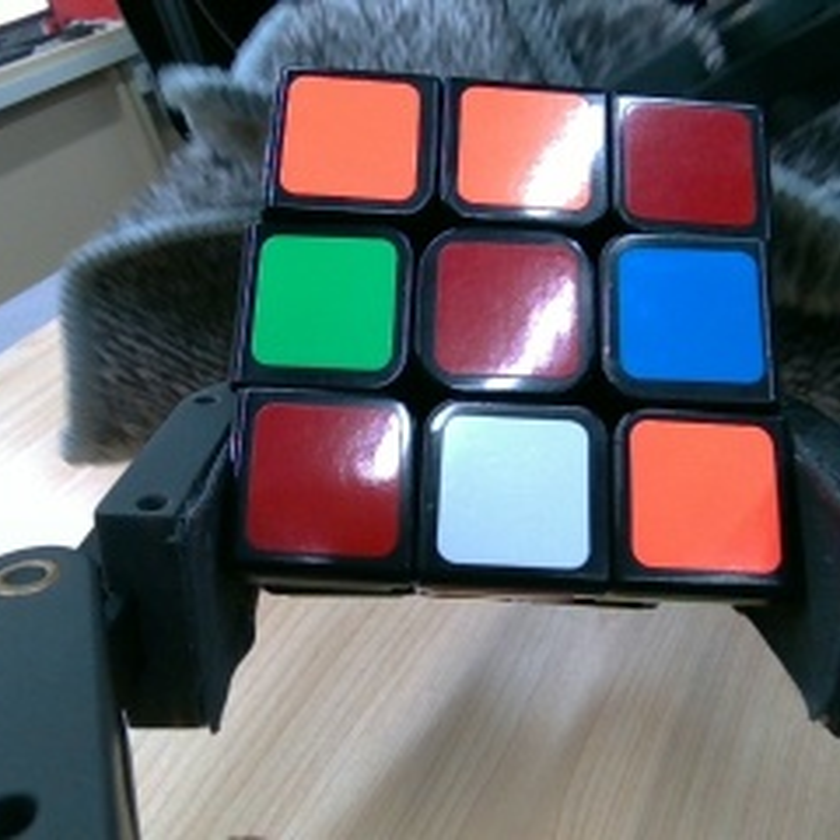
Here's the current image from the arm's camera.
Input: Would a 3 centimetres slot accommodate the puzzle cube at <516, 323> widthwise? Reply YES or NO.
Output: NO
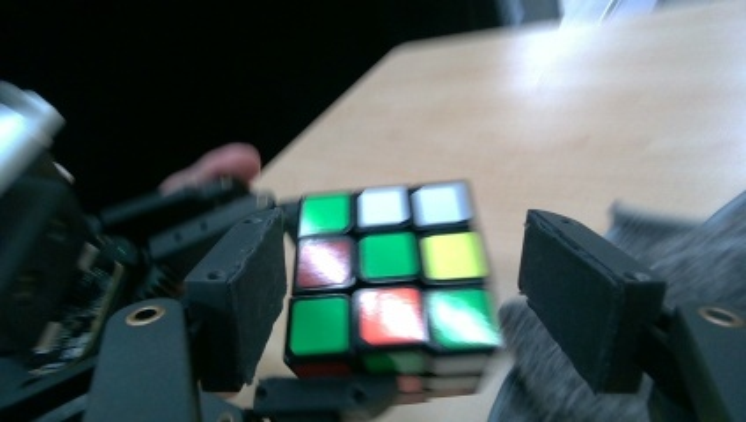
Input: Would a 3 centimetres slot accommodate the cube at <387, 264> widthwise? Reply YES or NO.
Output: YES
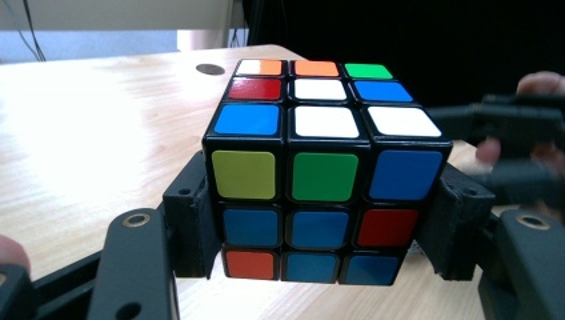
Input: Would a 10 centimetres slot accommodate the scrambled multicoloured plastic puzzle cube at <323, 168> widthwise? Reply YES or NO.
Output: YES
